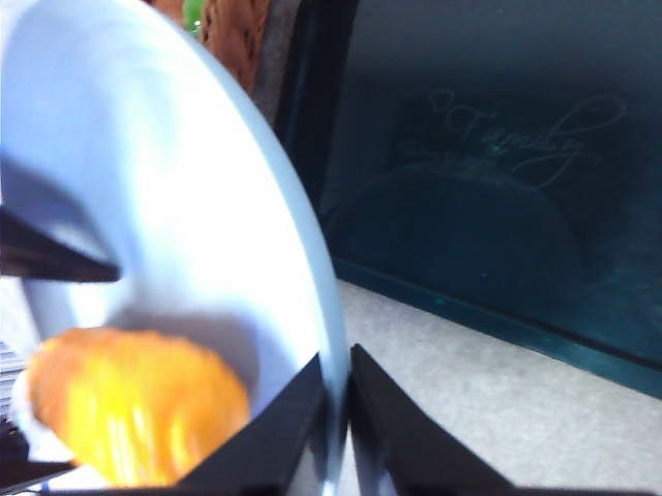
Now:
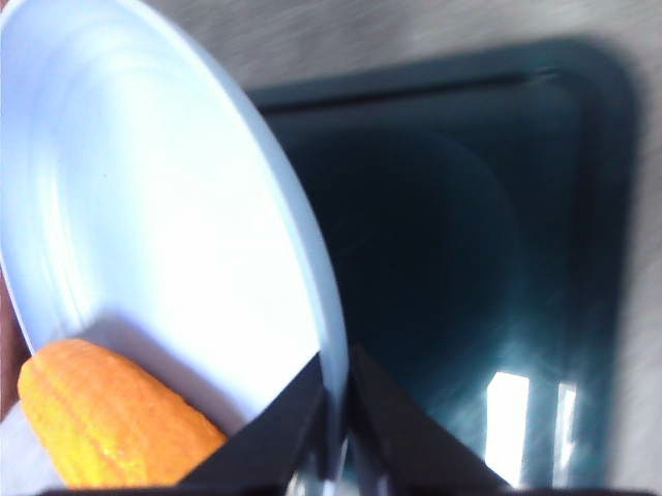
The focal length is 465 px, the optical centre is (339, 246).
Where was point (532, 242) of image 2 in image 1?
out of view
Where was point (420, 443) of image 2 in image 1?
on the gripper
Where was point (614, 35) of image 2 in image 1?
out of view
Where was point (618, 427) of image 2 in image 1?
out of view
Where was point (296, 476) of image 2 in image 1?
on the gripper
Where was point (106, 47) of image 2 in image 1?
out of view
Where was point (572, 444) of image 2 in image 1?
out of view
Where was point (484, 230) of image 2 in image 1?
out of view
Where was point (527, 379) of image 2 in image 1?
out of view
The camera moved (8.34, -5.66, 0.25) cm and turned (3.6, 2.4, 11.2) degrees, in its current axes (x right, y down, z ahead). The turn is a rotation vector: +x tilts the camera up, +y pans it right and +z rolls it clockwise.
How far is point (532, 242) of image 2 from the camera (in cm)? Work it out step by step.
In image 1: out of view, so can't triangulate
Depth by eye ≈ 15.3 cm
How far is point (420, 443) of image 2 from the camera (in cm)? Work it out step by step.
In image 1: it moves with the camera, so can't triangulate
Depth by eye ≈ 7.5 cm
